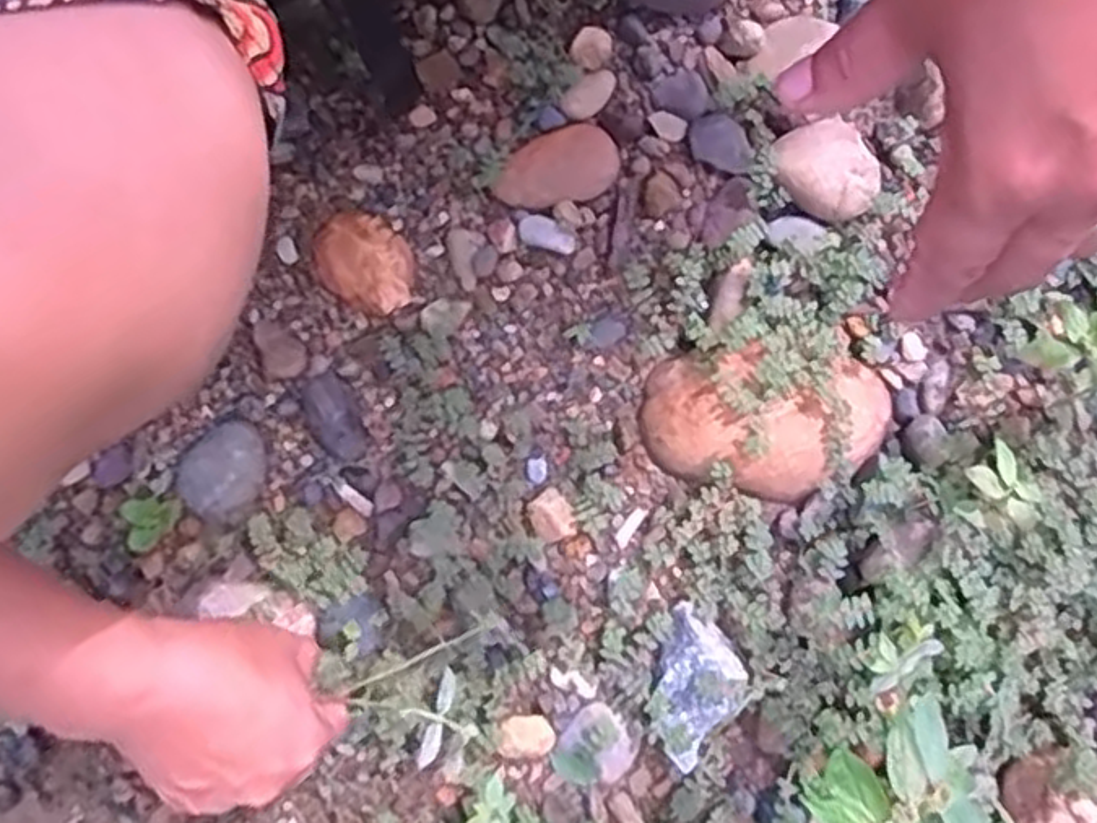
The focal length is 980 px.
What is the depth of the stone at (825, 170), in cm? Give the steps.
Opposite edges: (797, 127), (857, 217)
Physical size ≈ 6.1 cm
Size in pixels = √((857 - 797)² + (217 - 127)²) = 108 px
Depth = focal length · physical size / size in pixels = 980 · 6.1 / 108 = 55.4 cm
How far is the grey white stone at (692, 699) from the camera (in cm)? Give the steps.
Opposite edges: (719, 628), (681, 774)
Physical size ≈ 7.8 cm
Size in pixels = √((719 - 681)² + (774 - 628)²) = 151 px
Depth = focal length · physical size / size in pixels = 980 · 7.8 / 151 = 50.6 cm
